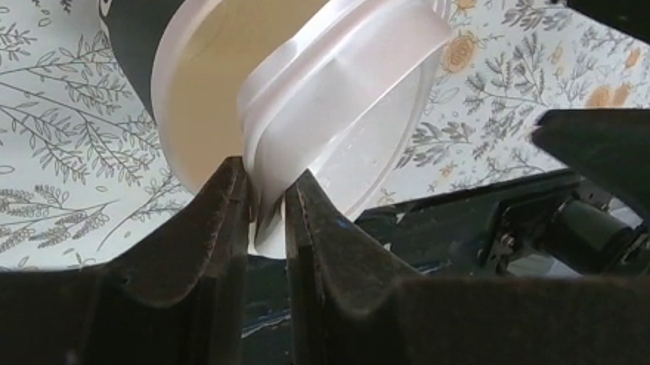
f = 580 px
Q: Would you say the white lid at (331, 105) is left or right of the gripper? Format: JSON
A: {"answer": "right"}
